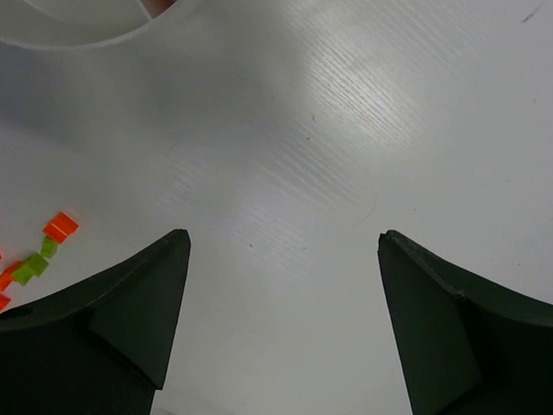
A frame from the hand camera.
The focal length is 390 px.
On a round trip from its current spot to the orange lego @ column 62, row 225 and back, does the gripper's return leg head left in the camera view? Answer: no
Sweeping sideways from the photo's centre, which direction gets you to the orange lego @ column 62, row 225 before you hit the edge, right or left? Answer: left
